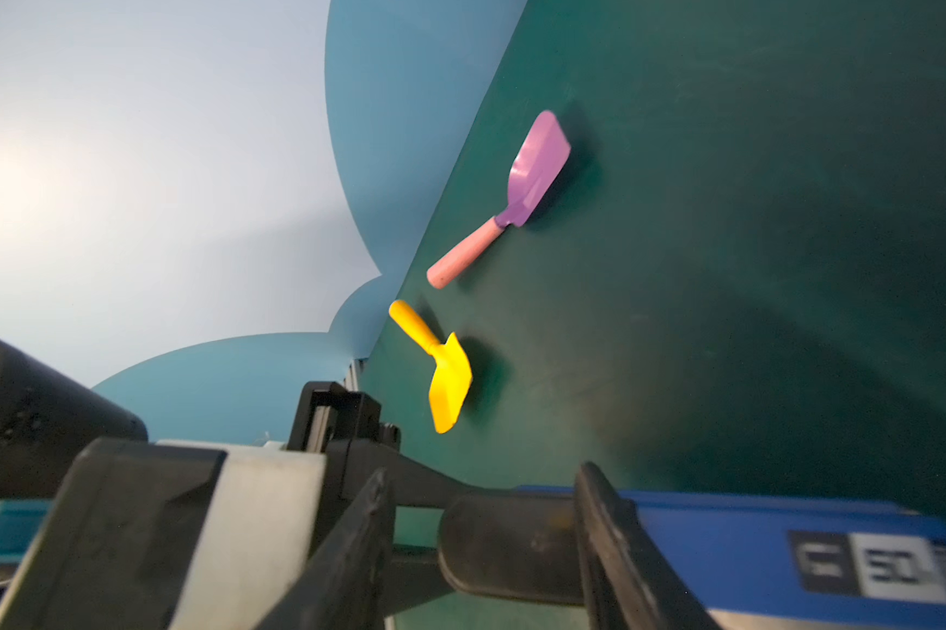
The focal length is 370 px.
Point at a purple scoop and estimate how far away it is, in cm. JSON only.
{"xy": [545, 150], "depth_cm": 30.8}
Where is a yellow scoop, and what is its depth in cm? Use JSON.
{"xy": [450, 383], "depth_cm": 34.7}
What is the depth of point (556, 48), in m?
0.37
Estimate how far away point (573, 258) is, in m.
0.28
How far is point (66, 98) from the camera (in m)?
0.38
